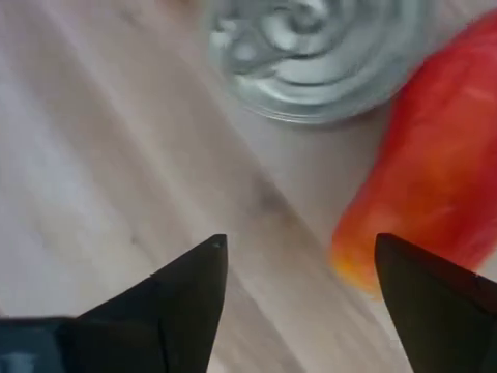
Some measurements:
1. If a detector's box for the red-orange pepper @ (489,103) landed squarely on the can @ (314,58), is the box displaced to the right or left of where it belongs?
left
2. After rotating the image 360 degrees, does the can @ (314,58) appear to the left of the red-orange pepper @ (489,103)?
yes
